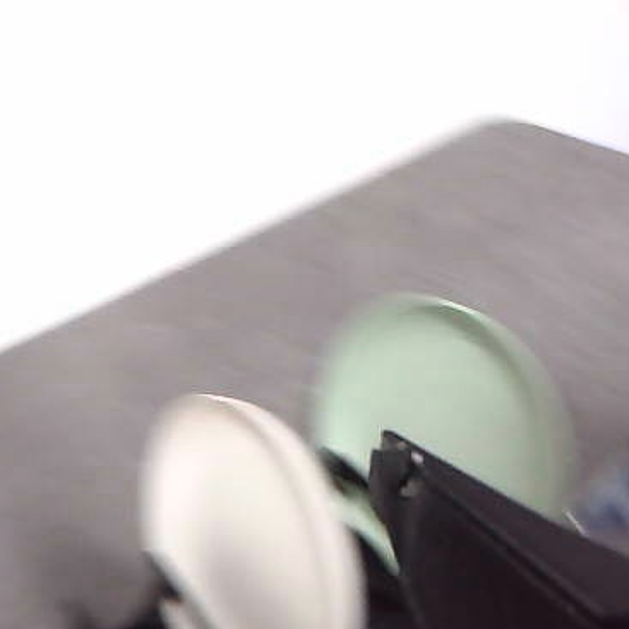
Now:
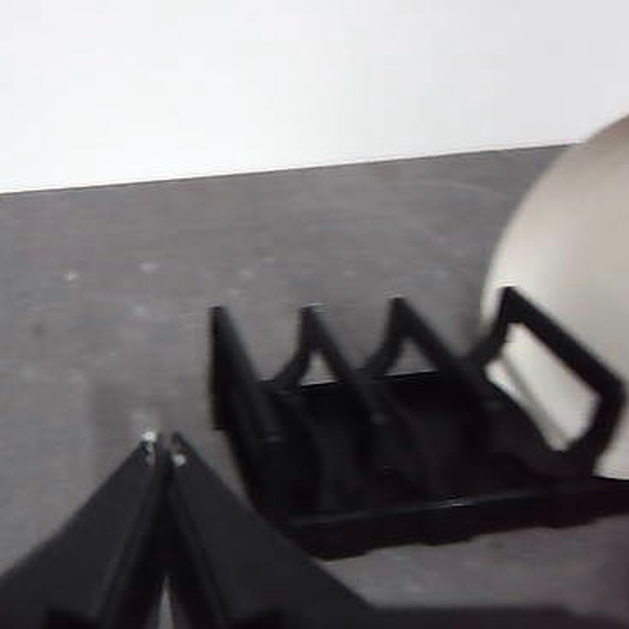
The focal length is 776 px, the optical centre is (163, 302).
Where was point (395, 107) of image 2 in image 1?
[75, 270]
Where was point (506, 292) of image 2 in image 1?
[145, 558]
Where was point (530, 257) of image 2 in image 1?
[164, 506]
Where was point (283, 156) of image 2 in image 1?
out of view
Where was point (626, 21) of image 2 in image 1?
[245, 142]
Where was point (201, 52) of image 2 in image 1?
out of view
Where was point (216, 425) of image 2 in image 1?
out of view
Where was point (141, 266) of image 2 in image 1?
out of view
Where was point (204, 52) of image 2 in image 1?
out of view
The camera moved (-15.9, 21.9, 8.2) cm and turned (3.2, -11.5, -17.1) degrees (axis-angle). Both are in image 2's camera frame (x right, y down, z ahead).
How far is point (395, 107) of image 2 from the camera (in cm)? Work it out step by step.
In image 1: (75, 270)
Lens distortion: small
With the camera's turn undone = (75, 270) rotated by (-3.2, 11.5, 17.1) degrees = (236, 312)
Parallax in y = 312 - 107 = 205 px
Pixels from centre = 312 - 302 = 10 px
Depth = (focal length * move down - pixels from centre * move ahead) / parallax = (776 * 21.9 - 10 * 8.2) / 205 = (16994.4 - 82) / 205 = 16912.4 / 205 = 82.5 cm
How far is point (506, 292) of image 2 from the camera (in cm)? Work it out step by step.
In image 1: (145, 558)
Lens distortion: small
With the camera's turn undone = (145, 558) rotated by (-3.2, 11.5, 17.1) degrees = (217, 614)
Parallax in y = 614 - 292 = 322 px
Pixels from centre = 614 - 302 = 312 px
Depth = (focal length * move down - pixels from centre * move ahead) / parallax = (776 * 21.9 - 312 * 8.2) / 322 = (16994.4 - 2558.4) / 322 = 14436 / 322 = 44.8 cm
